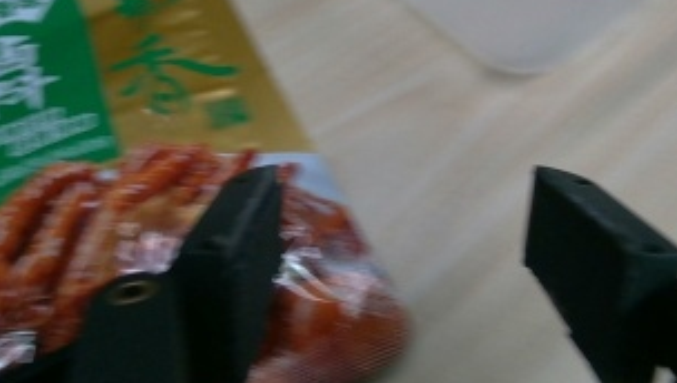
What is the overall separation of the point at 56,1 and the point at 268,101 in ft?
0.35

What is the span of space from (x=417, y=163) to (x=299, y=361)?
0.251 ft

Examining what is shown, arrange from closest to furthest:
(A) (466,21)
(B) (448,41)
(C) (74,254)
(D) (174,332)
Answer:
(D) (174,332) < (C) (74,254) < (A) (466,21) < (B) (448,41)

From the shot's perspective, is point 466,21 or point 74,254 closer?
point 74,254

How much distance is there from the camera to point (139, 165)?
165 mm

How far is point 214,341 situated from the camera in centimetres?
7.3

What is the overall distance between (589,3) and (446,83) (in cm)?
5.8

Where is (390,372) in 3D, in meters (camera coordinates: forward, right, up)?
(0.141, 0.015, -0.052)

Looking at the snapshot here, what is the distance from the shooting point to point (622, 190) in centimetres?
16.0

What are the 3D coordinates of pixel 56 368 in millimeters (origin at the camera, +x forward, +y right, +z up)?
(67, -37, -24)

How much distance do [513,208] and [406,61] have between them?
0.238 feet

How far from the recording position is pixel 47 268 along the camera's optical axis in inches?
5.85

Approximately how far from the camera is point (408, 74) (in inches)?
7.38

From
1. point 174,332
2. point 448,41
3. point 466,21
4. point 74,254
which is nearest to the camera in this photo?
point 174,332

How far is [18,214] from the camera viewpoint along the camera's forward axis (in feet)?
0.52

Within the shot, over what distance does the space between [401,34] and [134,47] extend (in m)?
0.11

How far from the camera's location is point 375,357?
0.14m

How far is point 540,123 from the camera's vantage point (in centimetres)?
17.3

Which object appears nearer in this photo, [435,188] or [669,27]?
[435,188]

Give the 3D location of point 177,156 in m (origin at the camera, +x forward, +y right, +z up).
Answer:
(0.167, -0.055, 0.012)

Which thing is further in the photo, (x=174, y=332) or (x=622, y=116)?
(x=622, y=116)

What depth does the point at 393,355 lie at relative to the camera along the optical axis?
0.459ft

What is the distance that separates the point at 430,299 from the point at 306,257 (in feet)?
0.13
